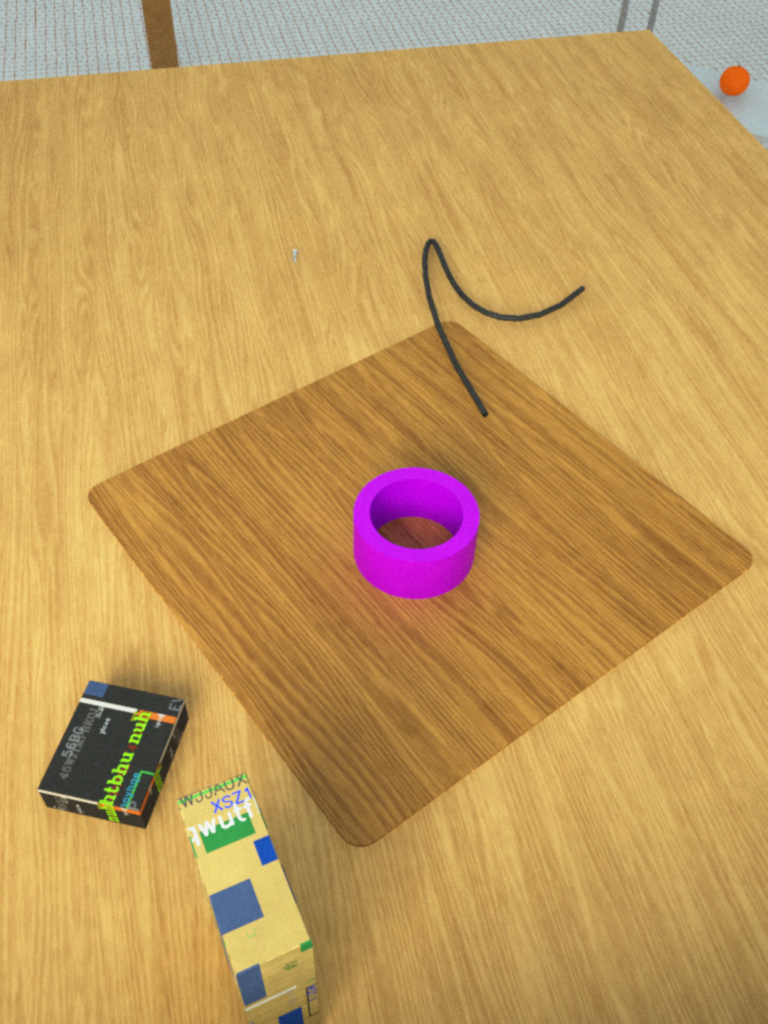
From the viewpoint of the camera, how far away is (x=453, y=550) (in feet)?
2.503

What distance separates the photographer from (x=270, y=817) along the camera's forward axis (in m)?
0.668

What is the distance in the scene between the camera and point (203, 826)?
497 mm

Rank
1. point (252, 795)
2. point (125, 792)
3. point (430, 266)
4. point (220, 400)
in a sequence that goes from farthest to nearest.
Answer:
point (430, 266), point (220, 400), point (125, 792), point (252, 795)

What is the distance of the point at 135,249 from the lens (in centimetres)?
111.2

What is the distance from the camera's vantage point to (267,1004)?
0.502 meters

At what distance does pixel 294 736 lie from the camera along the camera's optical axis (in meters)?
0.706

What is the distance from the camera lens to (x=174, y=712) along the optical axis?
27.06 inches

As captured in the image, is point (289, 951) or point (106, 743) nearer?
point (289, 951)

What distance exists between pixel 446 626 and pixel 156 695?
229 mm

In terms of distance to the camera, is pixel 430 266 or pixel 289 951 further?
pixel 430 266

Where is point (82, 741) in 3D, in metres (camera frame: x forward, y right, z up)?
(0.671, -0.207, -0.158)

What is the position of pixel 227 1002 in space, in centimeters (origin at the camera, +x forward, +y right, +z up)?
(59.0, -9.5, -29.7)

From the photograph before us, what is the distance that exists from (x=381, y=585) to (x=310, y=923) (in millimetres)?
267

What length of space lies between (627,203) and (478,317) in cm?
30.7

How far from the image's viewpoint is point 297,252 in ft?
3.637

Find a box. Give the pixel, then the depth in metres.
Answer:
(115,754), 0.665 metres

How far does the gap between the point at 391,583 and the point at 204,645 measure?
0.154 m
